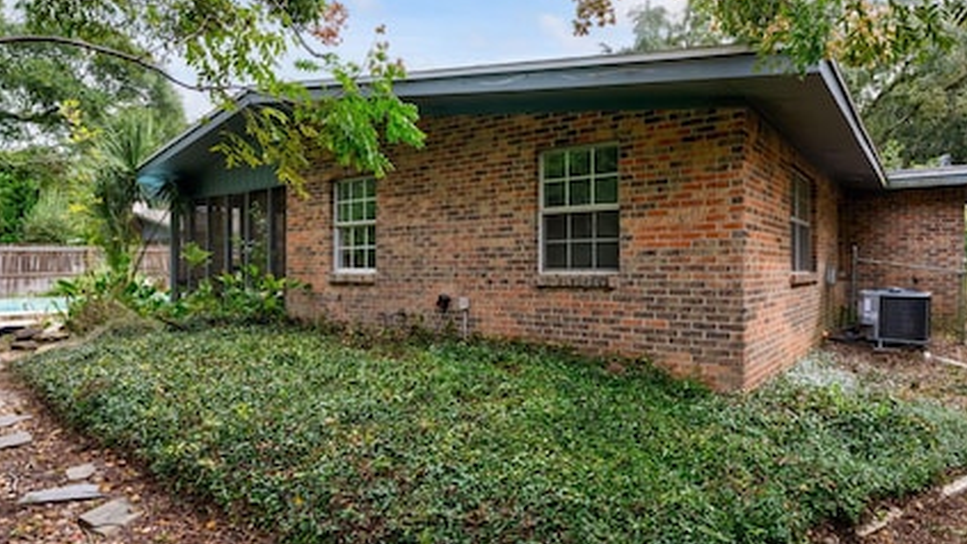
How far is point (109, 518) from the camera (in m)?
3.49
